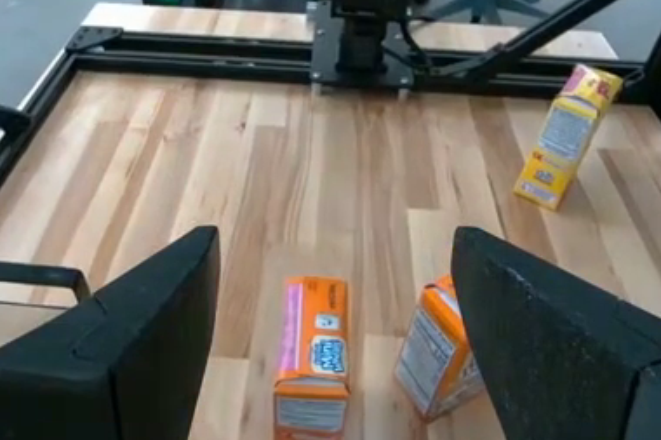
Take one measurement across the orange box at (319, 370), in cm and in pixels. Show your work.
Physical span ~ 3.6 cm
Endpoints: (279, 370), (347, 370)
Span in the image = 347 - 279 = 68 px
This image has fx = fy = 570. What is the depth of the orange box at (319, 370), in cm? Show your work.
Distance from the camera = focal length * physical span / span in the image = 570 * 3.6 / 68 = 30.2 cm
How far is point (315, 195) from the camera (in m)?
0.571
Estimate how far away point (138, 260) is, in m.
0.505
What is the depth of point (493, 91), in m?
0.705
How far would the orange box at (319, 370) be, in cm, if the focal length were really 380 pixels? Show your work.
Distance from the camera = focal length * physical span / span in the image = 380 * 3.6 / 68 = 20.1 cm
